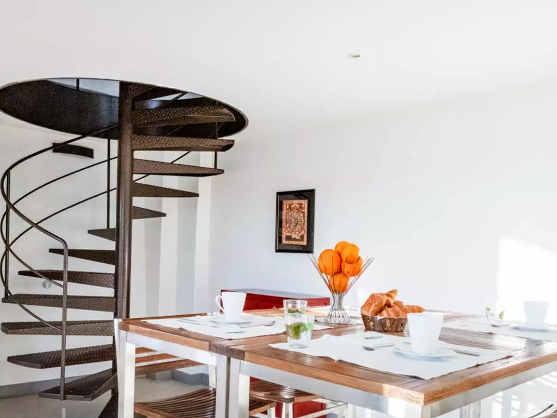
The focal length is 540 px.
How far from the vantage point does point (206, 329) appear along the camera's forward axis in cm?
175

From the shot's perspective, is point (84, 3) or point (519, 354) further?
point (84, 3)

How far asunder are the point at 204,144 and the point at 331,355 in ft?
9.83

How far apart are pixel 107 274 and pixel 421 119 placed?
2532mm

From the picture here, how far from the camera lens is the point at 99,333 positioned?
387cm

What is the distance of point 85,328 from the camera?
3762mm

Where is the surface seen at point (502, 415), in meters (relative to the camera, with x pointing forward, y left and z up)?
(3.47, -1.41, -1.31)

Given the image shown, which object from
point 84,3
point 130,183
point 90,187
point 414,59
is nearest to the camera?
point 84,3

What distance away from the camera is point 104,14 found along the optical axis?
8.35 feet

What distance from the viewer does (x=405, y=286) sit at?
3.97 meters

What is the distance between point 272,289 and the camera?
473 cm

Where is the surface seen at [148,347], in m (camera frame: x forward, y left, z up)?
(1.74, 0.43, -0.46)

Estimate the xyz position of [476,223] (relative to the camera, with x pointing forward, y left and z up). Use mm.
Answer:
(3680, -1284, -107)

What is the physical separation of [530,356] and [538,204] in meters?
2.13

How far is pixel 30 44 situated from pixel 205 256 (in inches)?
116

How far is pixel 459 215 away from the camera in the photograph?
12.3 ft

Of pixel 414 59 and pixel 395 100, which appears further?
pixel 395 100

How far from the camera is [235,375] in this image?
1443 mm

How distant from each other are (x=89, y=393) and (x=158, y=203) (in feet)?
8.26

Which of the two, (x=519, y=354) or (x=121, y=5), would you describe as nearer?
(x=519, y=354)

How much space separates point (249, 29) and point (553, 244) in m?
2.15

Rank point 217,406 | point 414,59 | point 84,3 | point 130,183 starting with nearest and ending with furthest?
point 217,406, point 84,3, point 414,59, point 130,183

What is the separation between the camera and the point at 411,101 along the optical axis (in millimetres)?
3914
